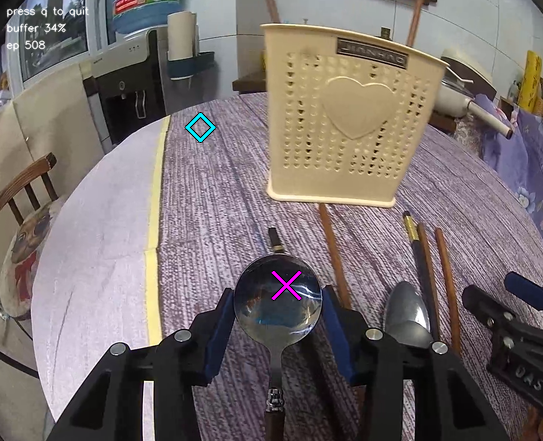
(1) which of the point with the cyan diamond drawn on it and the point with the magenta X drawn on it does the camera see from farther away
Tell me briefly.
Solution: The point with the cyan diamond drawn on it, I'd say.
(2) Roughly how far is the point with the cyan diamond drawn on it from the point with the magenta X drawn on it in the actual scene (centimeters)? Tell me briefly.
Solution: Roughly 33 cm in a straight line.
